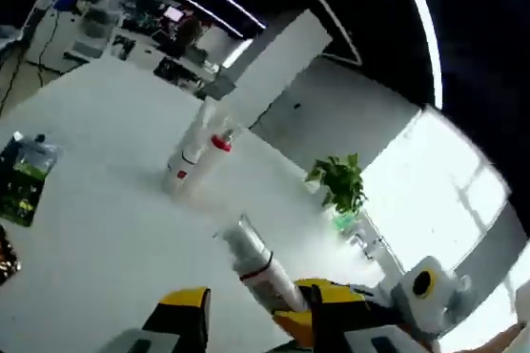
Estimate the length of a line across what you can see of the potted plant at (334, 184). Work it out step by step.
Physical span ≈ 36.0 cm
Edge pixels: (330, 156), (340, 213)
Span in the image = √((340 - 330)² + (213 - 156)²) = 58 px
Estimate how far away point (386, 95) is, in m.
2.324
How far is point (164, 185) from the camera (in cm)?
34.5
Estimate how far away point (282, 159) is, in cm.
137.5
